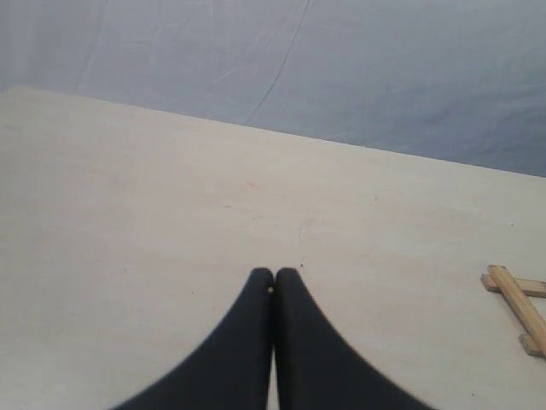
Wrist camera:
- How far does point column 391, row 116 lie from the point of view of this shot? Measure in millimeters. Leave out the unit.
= 799
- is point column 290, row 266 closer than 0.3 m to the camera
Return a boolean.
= False
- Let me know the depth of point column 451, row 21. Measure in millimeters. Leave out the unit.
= 715
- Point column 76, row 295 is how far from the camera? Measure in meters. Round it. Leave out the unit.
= 0.34
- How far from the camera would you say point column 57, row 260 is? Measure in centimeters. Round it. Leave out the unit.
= 37
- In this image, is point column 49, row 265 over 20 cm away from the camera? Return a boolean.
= True
